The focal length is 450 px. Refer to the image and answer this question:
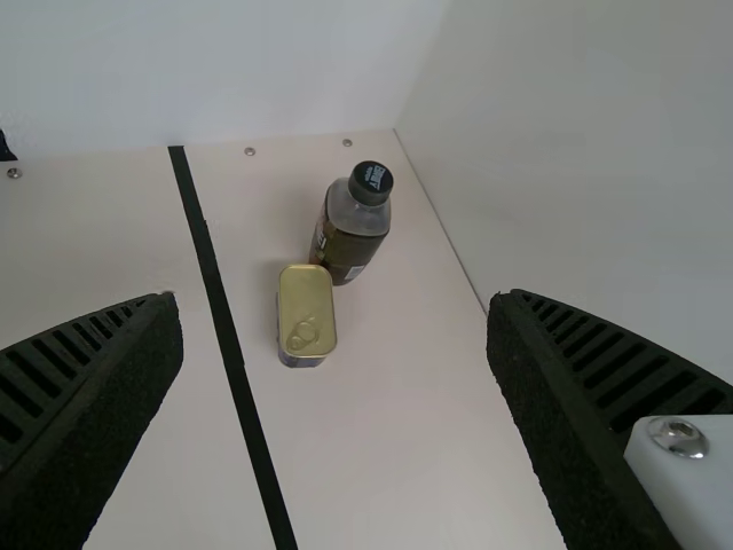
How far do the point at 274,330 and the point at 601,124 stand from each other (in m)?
0.373

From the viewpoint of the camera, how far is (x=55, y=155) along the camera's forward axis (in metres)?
0.506

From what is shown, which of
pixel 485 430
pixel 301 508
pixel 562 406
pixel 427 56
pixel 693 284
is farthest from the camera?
pixel 427 56

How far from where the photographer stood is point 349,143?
0.648 m

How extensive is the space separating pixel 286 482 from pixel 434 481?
150 mm

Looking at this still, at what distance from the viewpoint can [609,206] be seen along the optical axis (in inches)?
15.80

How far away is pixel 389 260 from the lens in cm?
57.2

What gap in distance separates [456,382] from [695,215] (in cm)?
28.7

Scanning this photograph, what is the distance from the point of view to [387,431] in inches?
18.41

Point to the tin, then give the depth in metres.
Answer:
[306, 313], 0.454 metres

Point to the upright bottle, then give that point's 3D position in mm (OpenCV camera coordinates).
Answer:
[352,224], at (-14, -47, 424)

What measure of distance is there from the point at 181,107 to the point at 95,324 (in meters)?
0.489

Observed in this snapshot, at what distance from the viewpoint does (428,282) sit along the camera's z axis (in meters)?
0.574

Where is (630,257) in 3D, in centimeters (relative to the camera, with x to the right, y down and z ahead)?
(23.3, -1.5, 39.5)

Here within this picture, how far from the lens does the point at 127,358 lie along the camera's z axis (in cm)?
8.7

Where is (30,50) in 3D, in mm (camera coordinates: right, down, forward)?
(-303, -200, 401)

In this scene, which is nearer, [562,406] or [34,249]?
[562,406]

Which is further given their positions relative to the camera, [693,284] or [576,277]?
[576,277]

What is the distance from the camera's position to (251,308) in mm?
488
